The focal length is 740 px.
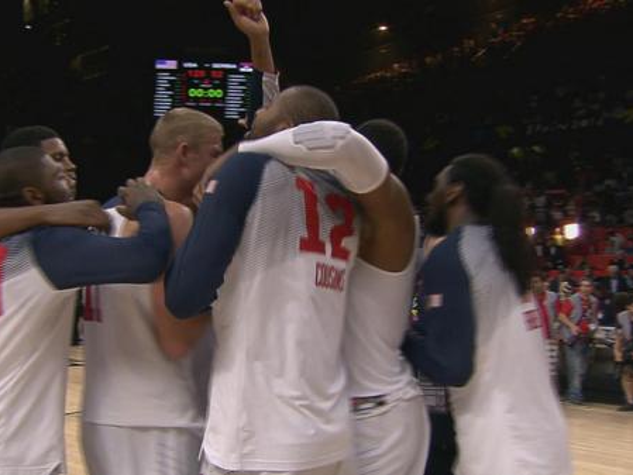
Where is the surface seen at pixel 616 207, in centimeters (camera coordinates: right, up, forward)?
(635, 63, 1597)

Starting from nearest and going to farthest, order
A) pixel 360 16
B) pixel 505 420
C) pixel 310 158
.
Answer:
pixel 310 158 → pixel 505 420 → pixel 360 16

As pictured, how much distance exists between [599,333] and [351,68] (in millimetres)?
11106

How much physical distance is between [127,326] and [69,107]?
15.0 meters

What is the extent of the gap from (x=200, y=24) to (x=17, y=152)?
33.6ft

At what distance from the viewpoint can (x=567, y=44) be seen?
52.3ft

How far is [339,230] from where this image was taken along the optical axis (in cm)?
159

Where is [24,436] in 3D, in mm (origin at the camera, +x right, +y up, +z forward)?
(-648, -441, 1615)

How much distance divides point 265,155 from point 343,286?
33 centimetres

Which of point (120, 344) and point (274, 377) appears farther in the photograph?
point (120, 344)

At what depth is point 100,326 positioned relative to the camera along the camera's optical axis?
1795 mm

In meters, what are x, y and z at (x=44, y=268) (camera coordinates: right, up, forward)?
(-0.60, -0.07, 1.60)

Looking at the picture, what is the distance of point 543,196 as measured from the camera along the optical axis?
16887 millimetres

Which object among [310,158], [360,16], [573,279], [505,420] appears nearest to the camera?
[310,158]

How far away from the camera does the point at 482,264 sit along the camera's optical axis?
71.3 inches

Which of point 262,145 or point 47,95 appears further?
point 47,95

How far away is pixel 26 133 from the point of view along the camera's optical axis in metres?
2.80

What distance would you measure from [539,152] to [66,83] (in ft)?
36.2

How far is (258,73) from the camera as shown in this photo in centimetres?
219

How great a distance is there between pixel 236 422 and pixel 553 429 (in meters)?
0.81

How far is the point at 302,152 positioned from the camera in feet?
4.64

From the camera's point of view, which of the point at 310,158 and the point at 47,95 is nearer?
the point at 310,158

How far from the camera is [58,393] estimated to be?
1696 millimetres
